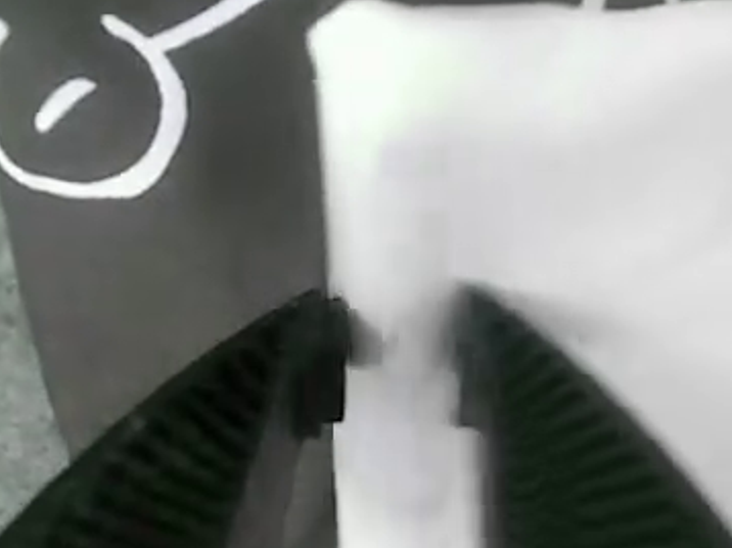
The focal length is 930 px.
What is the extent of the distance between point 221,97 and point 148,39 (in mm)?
11

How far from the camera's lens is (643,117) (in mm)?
116

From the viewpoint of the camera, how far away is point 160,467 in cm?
10.0

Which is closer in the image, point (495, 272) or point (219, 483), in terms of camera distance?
point (219, 483)

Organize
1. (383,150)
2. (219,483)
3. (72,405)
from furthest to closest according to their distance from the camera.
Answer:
1. (72,405)
2. (383,150)
3. (219,483)

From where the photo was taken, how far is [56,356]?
0.482ft

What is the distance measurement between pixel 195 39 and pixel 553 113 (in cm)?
4.6

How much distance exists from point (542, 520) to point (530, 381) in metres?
0.02

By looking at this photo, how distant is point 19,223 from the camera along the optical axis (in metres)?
0.14

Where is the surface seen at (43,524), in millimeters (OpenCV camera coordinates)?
(-30, 24, 92)

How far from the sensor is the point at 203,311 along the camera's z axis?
0.14 metres

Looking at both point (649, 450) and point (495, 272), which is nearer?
point (649, 450)

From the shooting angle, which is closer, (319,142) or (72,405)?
(319,142)

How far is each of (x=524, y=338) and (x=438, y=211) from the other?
0.79 inches

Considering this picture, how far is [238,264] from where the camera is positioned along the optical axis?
5.20 inches

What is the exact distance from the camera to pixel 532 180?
4.77 inches

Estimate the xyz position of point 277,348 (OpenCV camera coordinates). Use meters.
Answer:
(-0.011, 0.009, 0.120)

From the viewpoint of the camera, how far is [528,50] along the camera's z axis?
4.47 inches

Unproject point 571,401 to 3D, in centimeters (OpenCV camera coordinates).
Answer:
(2.4, 1.5, 10.9)

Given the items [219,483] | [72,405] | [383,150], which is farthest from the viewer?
[72,405]

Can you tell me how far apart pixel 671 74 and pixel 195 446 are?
7.2cm

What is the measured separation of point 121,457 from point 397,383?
0.150 ft

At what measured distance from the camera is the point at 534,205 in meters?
0.12
